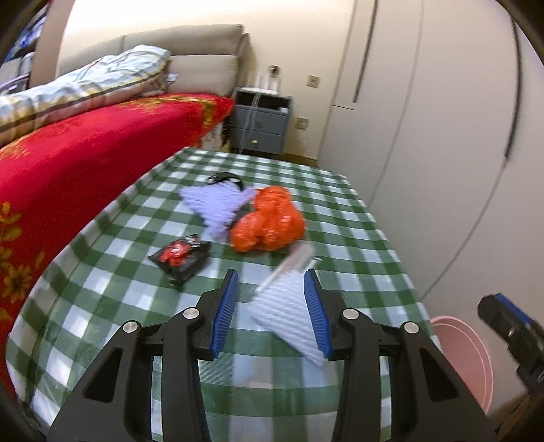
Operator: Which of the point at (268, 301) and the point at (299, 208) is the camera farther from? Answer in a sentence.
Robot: I think the point at (299, 208).
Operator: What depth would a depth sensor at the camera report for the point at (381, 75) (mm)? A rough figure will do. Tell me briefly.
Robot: Depth: 658 mm.
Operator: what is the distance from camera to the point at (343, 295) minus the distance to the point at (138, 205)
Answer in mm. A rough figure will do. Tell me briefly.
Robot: Around -62 mm, I think.
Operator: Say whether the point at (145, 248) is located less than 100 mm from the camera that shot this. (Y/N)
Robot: N
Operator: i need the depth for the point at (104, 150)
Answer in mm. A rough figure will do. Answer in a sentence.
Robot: I'd say 230 mm.
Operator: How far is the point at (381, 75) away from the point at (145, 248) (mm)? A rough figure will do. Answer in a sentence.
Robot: They're about 1028 mm apart.
